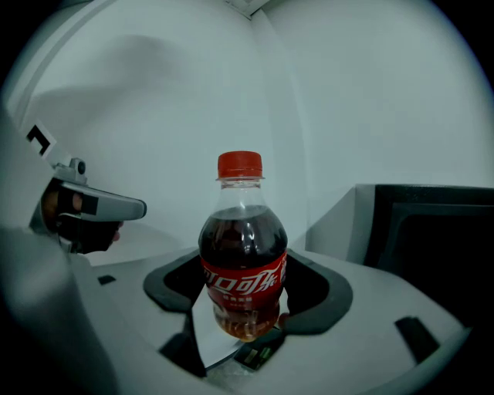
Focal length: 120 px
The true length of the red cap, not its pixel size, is 0.026 m.
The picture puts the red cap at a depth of 0.064 m.
